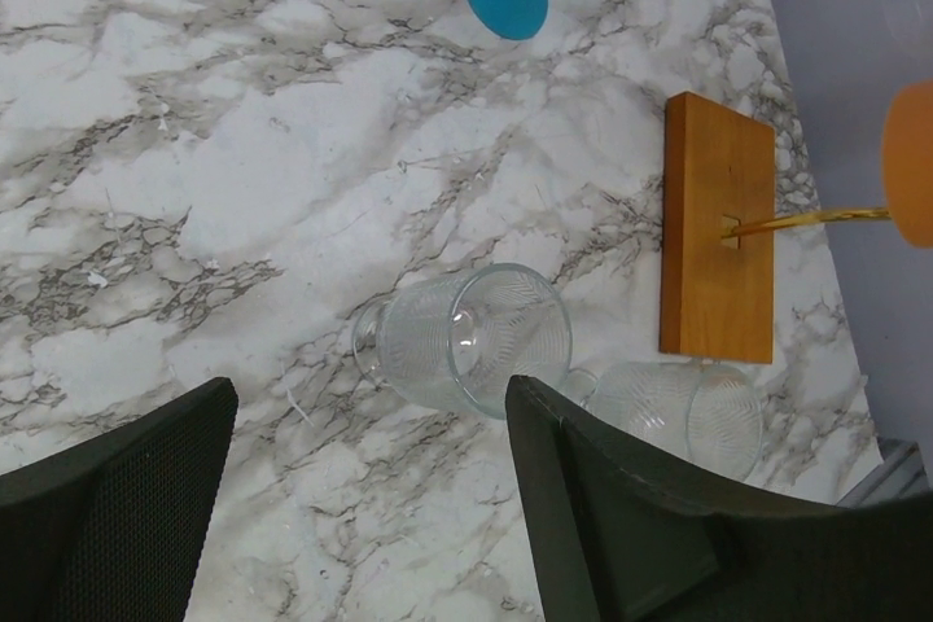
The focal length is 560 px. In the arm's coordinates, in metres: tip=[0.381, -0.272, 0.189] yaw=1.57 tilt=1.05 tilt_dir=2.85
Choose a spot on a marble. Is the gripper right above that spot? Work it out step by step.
Marble: pixel (152, 175)
Where the gripper would land: (237, 384)
Error right in the picture ≈ -0.047 m
Error up in the picture ≈ 0.106 m
Picture right, in the arm's axes = (cos(yaw), sin(yaw)) = (cos(1.57), sin(1.57)) = (0.001, 1.000)
Picture up, in the arm's axes = (-sin(yaw), cos(yaw)) = (-1.000, 0.001)
Move = error right × picture right + error up × picture up = -0.047 × (0.001, 1.000) + 0.106 × (-1.000, 0.001) = (-0.106, -0.047) m
New position = tip + move = (0.381, -0.272) + (-0.106, -0.047) = (0.275, -0.319) m
Distance to move = √((-0.106)² + (-0.047)²) = 0.116 m
Lined up (within 0.02 m)? 0.116 ≥ 0.02, so no
